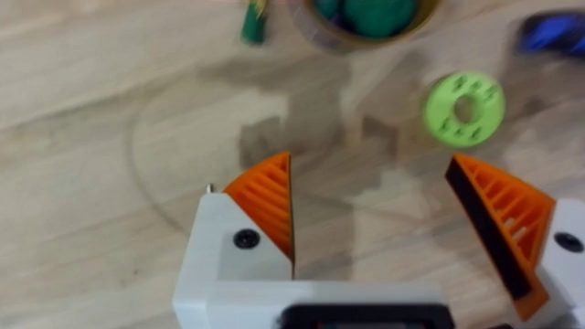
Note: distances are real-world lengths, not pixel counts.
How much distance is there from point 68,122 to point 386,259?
1.359ft

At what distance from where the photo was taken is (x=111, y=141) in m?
0.384

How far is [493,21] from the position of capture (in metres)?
0.412

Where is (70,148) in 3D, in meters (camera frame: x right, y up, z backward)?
(-0.250, 0.022, -0.380)

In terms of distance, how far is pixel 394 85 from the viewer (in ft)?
1.342

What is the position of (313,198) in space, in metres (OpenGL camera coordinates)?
(0.029, -0.038, -0.412)

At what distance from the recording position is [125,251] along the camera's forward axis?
397 mm

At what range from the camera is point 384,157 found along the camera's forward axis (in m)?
0.415

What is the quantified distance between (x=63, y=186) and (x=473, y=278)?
20.50 inches

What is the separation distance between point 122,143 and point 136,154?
20mm

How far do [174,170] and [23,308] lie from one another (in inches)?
9.45

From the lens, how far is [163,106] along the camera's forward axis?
0.386 m

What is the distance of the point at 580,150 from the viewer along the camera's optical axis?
434 mm

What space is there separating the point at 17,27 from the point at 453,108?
50.2cm

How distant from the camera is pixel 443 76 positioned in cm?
40.8

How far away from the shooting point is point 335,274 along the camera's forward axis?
0.422m

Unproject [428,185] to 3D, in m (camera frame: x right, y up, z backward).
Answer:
(0.176, -0.022, -0.423)

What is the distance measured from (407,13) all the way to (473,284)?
1.147 feet
